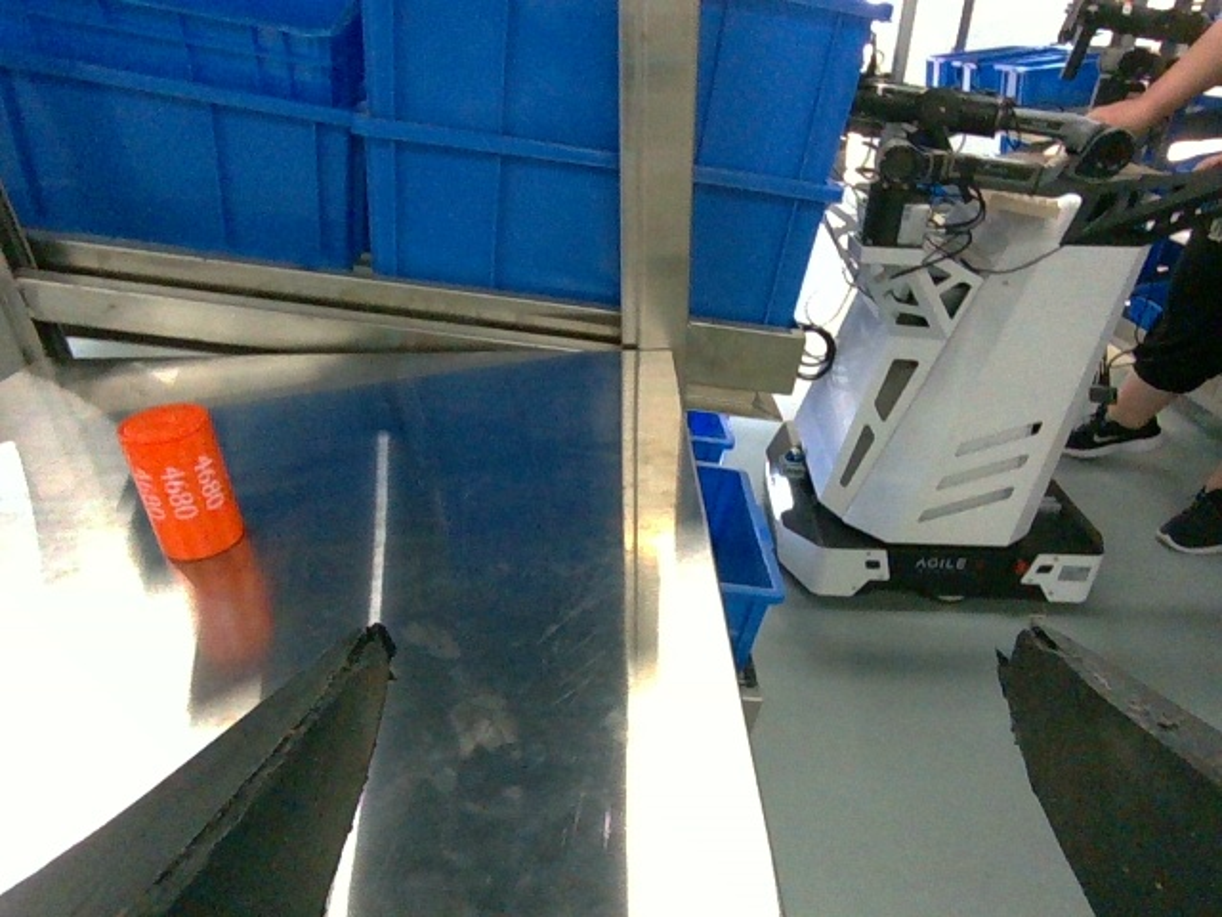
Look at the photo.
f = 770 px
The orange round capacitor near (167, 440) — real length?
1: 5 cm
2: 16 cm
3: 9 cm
3
